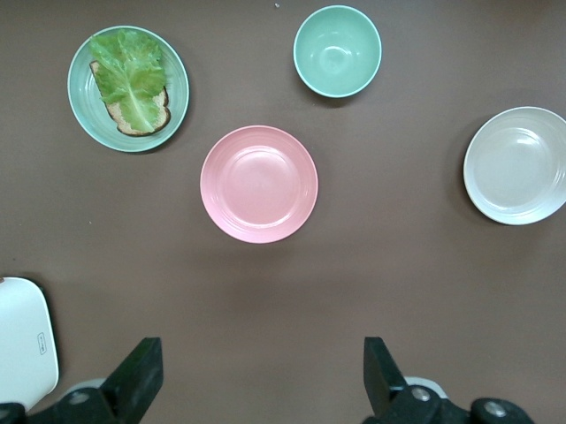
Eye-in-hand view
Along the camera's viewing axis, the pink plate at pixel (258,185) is 59.7 cm out.
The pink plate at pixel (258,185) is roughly 19.9 cm across.
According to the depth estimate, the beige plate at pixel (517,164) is 58.2 cm from the camera.
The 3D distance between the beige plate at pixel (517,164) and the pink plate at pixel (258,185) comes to 44.6 cm.
